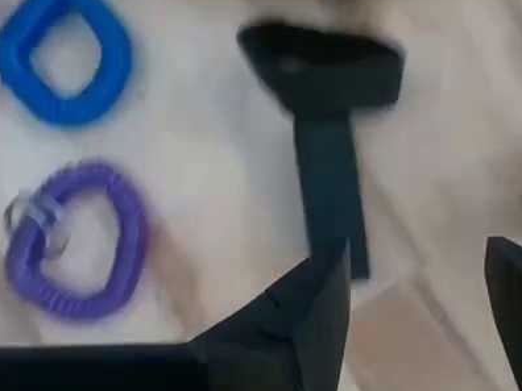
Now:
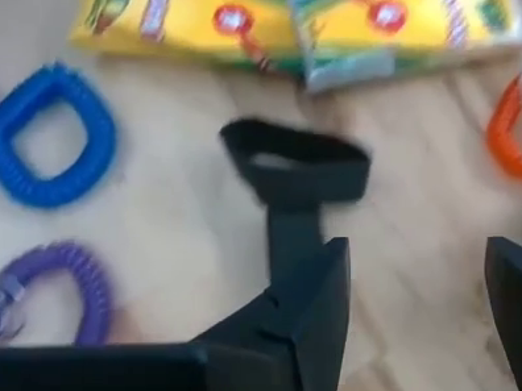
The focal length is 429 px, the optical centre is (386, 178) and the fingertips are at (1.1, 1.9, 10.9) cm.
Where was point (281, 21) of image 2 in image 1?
out of view
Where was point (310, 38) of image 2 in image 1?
out of view
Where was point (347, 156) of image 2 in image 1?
[376, 58]
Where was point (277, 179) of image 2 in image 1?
[302, 87]
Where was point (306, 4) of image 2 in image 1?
out of view
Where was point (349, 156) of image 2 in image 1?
[379, 58]
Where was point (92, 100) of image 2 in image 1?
[102, 10]
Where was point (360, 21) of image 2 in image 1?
out of view
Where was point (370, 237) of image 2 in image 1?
[407, 147]
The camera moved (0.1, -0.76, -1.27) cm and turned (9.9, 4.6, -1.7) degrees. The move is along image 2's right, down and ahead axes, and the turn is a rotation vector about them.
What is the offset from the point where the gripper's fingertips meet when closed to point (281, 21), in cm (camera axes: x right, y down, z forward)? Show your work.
Match in image 1: out of view, so can't triangulate
Depth ~ 17.5 cm
Right of the camera = (x - centre x) * depth / focal length = (281 - 386) * 17.5 / 429 = -4.3 cm
Down from the camera = (y - centre y) * depth / focal length = (21 - 178) * 17.5 / 429 = -6.4 cm
From the fingertips = (right, down, depth) - fingertips = (-4.3, -6.4, 17.5) - (1.1, 1.9, 10.9) = (-5.4, -8.3, 6.6) cm
Between the fingers? no
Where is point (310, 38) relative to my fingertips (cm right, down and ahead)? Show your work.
Match in image 1: out of view, so can't triangulate
Depth ~ 15.8 cm
Right of the camera = (x - centre x) * depth / focal length = (310 - 386) * 15.8 / 429 = -2.8 cm
Down from the camera = (y - centre y) * depth / focal length = (38 - 178) * 15.8 / 429 = -5.2 cm
From the fingertips = (right, down, depth) - fingertips = (-2.8, -5.2, 15.8) - (1.1, 1.9, 10.9) = (-3.9, -7.1, 4.9) cm
Between the fingers? no
